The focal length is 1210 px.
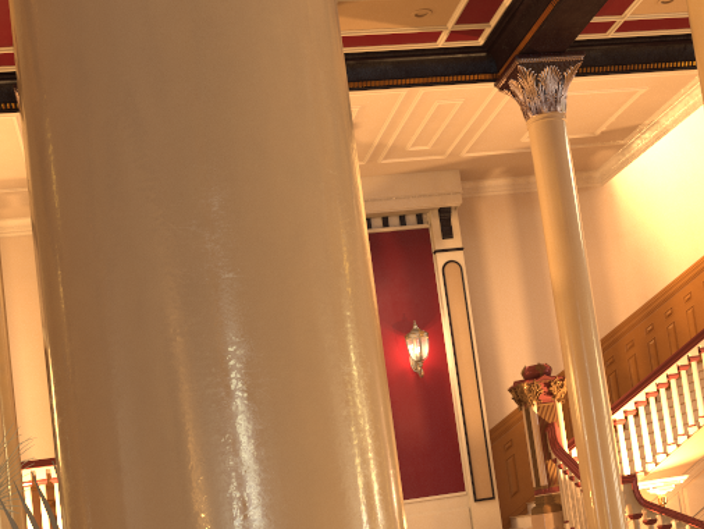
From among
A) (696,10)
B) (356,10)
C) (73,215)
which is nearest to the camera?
(73,215)

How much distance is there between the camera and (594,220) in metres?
16.5

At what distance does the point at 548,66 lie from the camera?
36.1ft

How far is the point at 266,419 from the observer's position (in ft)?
3.66

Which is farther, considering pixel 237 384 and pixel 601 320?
pixel 601 320

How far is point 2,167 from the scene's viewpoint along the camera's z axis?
1326cm

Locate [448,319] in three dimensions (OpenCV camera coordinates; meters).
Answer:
(1.27, 0.71, 15.47)

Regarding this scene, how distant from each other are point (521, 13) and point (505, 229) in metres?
5.90

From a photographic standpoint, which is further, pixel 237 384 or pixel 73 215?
pixel 73 215

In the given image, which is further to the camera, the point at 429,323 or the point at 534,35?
the point at 429,323

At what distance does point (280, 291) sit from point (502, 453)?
1471cm

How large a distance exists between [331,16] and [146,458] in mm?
516

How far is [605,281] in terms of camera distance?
16.3 m

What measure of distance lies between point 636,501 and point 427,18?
4605mm

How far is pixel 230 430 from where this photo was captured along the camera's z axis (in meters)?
1.10

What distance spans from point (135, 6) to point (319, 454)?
1.52 ft

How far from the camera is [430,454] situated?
15110 mm

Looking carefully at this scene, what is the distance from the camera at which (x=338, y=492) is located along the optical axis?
1.13 meters

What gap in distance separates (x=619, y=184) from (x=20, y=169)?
26.2ft

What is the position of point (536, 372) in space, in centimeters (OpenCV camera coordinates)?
(184, 106, 1177)

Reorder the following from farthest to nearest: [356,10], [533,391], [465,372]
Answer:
1. [465,372]
2. [533,391]
3. [356,10]

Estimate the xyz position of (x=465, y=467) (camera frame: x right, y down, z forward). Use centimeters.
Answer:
(149, 256, 1508)

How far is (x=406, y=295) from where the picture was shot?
51.0 feet
